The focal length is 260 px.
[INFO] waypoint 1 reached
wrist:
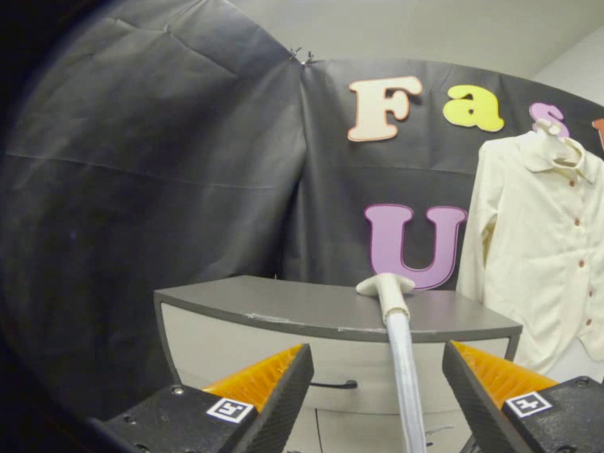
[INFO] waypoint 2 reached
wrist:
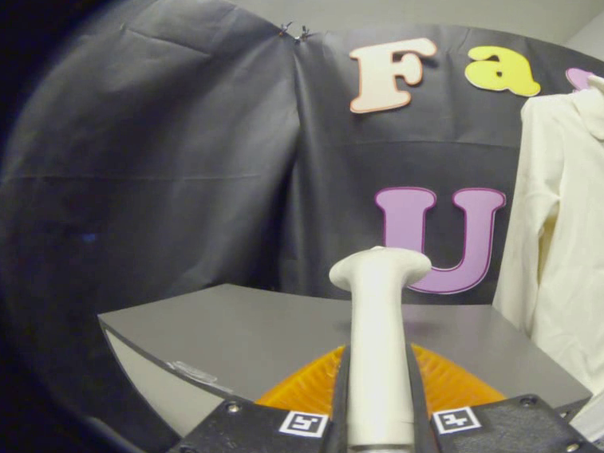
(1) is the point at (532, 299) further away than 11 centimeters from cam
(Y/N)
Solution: Y
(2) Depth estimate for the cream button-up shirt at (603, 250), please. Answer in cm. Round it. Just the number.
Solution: 14
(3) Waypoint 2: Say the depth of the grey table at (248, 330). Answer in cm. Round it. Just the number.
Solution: 30
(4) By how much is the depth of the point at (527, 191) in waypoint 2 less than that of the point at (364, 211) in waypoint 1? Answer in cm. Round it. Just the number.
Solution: 59
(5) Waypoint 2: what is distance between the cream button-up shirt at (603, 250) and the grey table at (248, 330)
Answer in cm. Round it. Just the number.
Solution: 46
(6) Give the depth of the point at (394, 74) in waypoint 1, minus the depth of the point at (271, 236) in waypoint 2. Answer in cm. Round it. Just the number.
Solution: 21
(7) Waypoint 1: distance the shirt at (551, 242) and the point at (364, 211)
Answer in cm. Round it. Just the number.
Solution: 56
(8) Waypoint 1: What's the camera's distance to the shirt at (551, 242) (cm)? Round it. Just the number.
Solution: 32
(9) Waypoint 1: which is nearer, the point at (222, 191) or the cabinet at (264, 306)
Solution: cabinet at (264, 306)
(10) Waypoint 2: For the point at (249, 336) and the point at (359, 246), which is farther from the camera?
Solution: point at (359, 246)
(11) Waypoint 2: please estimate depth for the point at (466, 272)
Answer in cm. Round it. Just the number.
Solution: 55
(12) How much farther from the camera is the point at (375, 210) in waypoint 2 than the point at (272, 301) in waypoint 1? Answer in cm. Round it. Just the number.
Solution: 23
